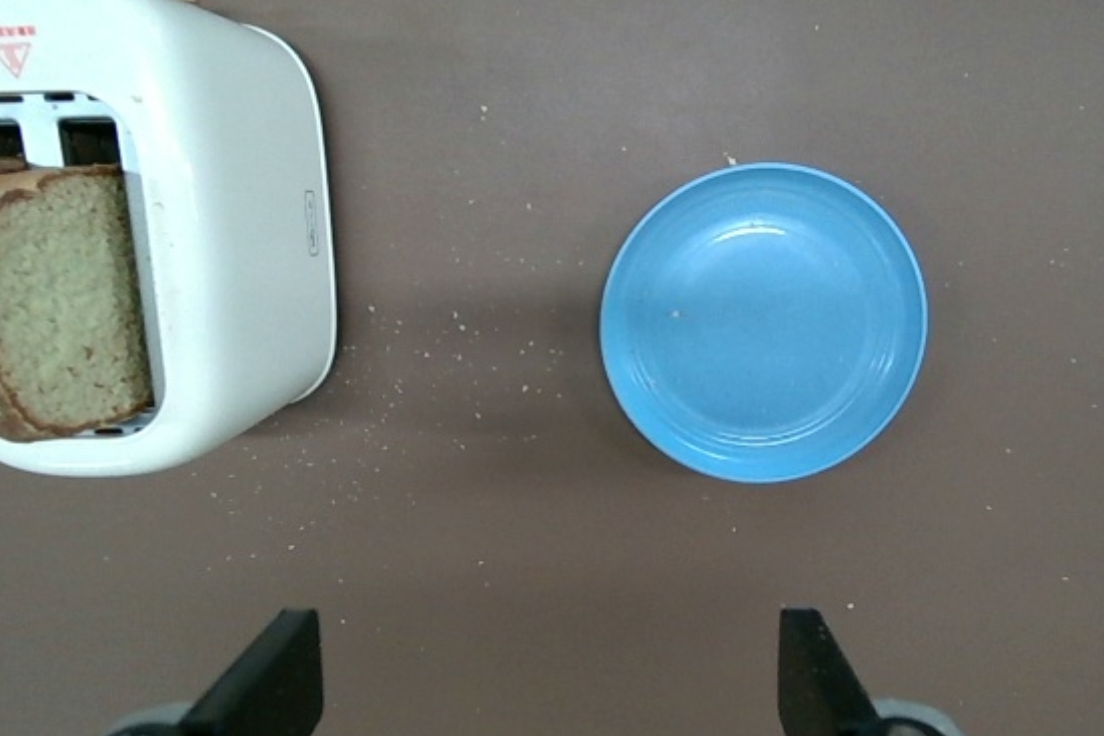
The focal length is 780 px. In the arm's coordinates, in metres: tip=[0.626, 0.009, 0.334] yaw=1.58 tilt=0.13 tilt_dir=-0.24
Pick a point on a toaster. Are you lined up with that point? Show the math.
Toaster: at (215, 243)
Going straight down, the gripper lands at: (601, 322)
Error right in the picture ≈ -0.166 m
Error up in the picture ≈ 0.065 m
Picture right, in the arm's axes = (cos(yaw), sin(yaw)) = (cos(1.58), sin(1.58)) = (-0.009, 1.000)
Picture up, in the arm's axes = (-sin(yaw), cos(yaw)) = (-1.000, -0.009)
Move = error right × picture right + error up × picture up = -0.166 × (-0.009, 1.000) + 0.065 × (-1.000, -0.009) = (-0.064, -0.167) m
New position = tip + move = (0.626, 0.009) + (-0.064, -0.167) = (0.562, -0.158) m
Length of the move = √((-0.064)² + (-0.167)²) = 0.179 m
Lined up (within 0.02 m)? 0.179 ≥ 0.02, so no
